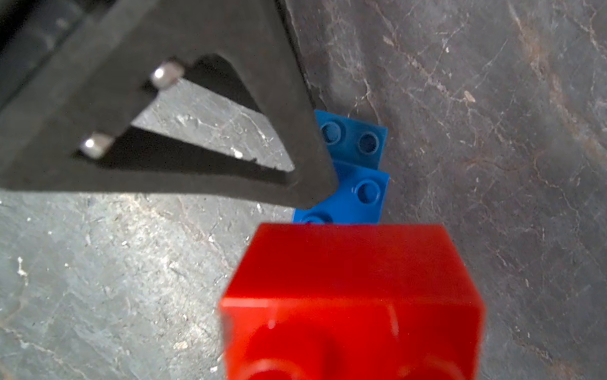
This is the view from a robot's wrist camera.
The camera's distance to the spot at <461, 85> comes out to 15 cm.
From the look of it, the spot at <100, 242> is 16 cm from the camera.
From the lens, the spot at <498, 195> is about 16 cm away.
